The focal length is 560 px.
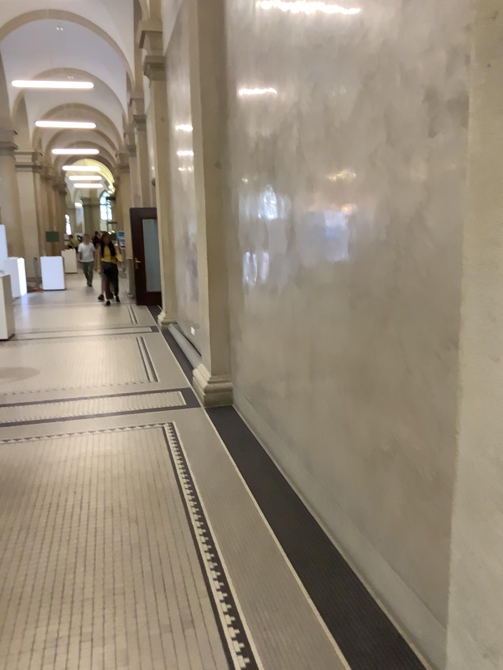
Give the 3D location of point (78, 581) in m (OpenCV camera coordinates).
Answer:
(-0.80, 1.14, 2.55)

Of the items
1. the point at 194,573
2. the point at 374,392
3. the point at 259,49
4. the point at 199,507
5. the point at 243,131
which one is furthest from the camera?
the point at 243,131

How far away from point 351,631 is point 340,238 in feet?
5.38

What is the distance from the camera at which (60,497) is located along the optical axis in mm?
3357

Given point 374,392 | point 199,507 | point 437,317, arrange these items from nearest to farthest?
1. point 437,317
2. point 374,392
3. point 199,507

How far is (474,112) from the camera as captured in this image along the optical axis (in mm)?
1280

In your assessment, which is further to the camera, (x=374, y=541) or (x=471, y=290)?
(x=374, y=541)

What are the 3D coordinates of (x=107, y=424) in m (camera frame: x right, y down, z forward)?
(-1.21, 0.76, 4.65)

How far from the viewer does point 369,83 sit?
215cm

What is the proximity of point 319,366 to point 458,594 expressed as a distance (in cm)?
152

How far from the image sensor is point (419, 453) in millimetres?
1982

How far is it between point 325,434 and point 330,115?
156cm

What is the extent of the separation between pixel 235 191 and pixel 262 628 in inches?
129

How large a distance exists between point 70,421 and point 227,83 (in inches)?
122

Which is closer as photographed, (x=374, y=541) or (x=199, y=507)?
(x=374, y=541)

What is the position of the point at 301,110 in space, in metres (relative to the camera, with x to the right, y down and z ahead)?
(0.25, -1.16, 2.88)

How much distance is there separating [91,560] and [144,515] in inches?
17.8

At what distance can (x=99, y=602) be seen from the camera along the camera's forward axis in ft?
7.89

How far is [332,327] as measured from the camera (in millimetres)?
2693

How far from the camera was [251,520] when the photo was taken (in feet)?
10.00

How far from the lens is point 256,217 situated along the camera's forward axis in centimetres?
383

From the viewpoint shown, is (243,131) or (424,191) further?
(243,131)

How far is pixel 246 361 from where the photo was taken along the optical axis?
448cm
